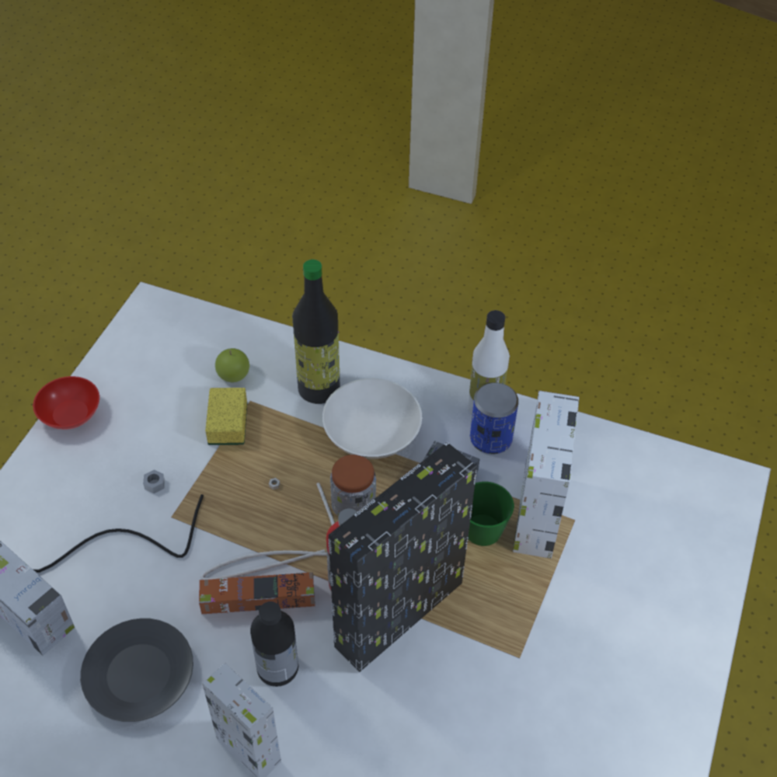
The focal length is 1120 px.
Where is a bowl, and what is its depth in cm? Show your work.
Position in the image: (66, 402)
Opposite edges: (33, 402), (99, 402)
Size in the image = 99 - 33 = 66 px
True size ≈ 11.0 cm
Depth = focal length × true size / size in the image = 1120 × 11.0 / 66 = 186.7 cm
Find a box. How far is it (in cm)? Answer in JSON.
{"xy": [546, 474], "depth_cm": 162.4}
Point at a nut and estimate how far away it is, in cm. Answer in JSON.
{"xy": [152, 477], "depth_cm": 186.4}
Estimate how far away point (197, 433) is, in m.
1.932
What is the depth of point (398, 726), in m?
1.602
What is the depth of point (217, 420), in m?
1.897
